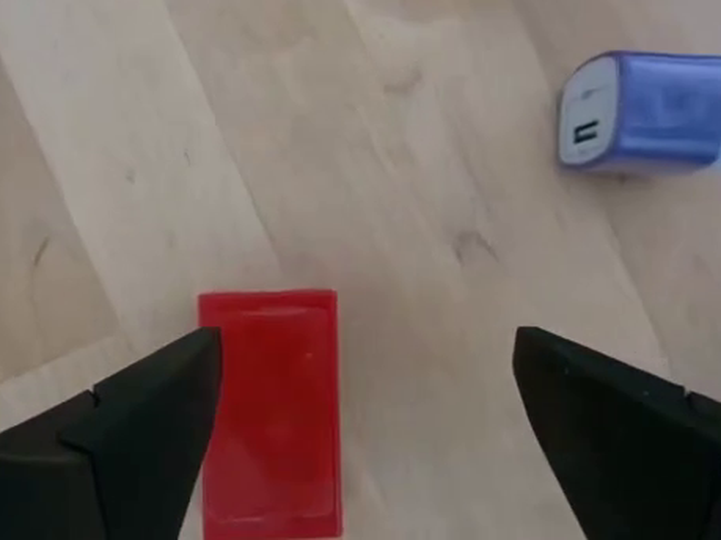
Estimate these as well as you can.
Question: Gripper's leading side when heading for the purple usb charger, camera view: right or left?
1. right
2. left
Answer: 1

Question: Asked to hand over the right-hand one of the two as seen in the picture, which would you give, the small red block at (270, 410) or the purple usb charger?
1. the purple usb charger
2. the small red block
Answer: 1

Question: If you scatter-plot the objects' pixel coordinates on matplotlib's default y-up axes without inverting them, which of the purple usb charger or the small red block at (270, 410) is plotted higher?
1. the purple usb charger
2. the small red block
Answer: 2

